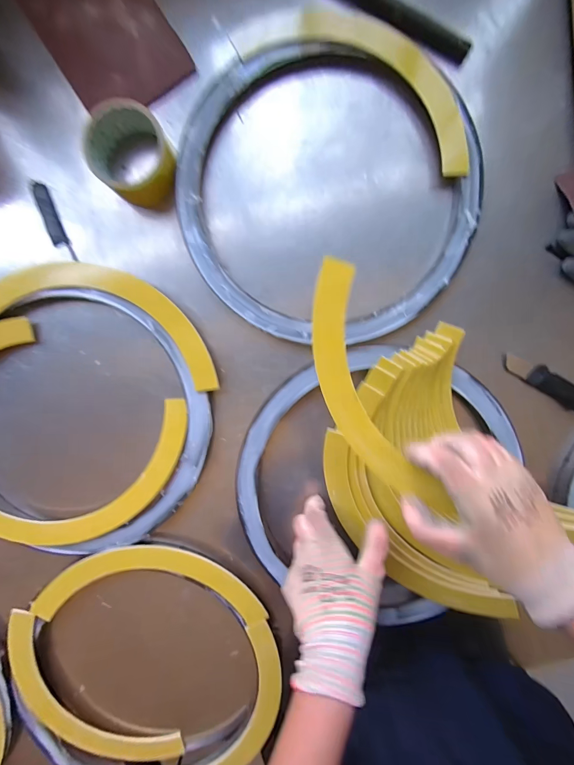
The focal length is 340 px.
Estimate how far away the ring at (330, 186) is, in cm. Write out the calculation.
Opposite edges: (175, 191), (483, 191)
Physical size: about 34.8 cm
Apparent size = 483 - 175 = 308 px
Distance = focal length * physical size / apparent size = 340 * 34.8 / 308 = 38.4 cm
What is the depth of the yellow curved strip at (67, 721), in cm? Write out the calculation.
Opposite edges: (8, 618), (179, 757)
Physical size: about 27.9 cm
Apparent size = sqrt((179 - 8)^2 + (757 - 618)^2) = 220 px
Distance = focal length * physical size / apparent size = 340 * 27.9 / 220 = 43.1 cm
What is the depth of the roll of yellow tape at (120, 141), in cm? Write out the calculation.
Opposite edges: (131, 99), (131, 204)
Physical size: about 11.6 cm
Apparent size = 204 - 99 = 105 px
Distance = focal length * physical size / apparent size = 340 * 11.6 / 105 = 37.6 cm
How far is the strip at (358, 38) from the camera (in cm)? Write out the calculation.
Opposite edges: (237, 28), (469, 171)
Physical size: about 29.6 cm
Apparent size = sqrt((469 - 237)^2 + (171 - 28)^2) = 273 px
Distance = focal length * physical size / apparent size = 340 * 29.6 / 273 = 36.9 cm
